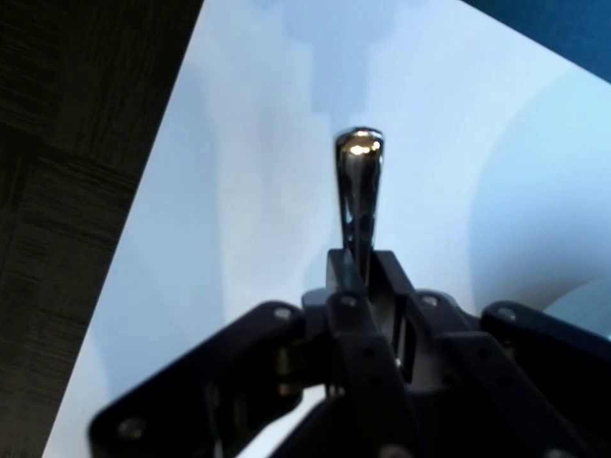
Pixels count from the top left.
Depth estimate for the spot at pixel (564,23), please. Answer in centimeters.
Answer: The camera is 38.2 cm from the spot at pixel (564,23).
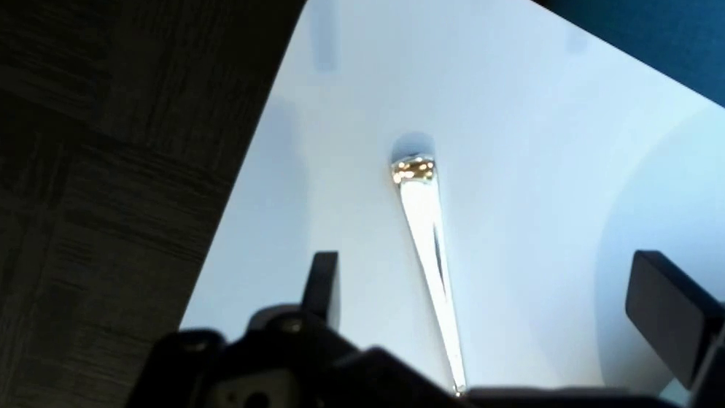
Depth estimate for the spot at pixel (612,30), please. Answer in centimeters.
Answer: The camera is 39.2 cm from the spot at pixel (612,30).
